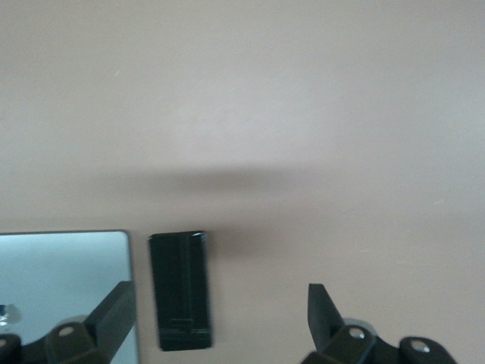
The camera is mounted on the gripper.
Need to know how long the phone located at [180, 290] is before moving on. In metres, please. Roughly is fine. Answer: I'd guess 0.16 m.
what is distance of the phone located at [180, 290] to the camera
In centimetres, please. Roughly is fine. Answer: 38 cm or so.
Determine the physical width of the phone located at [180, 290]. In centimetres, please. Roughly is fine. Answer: Around 7 cm, I'd say.
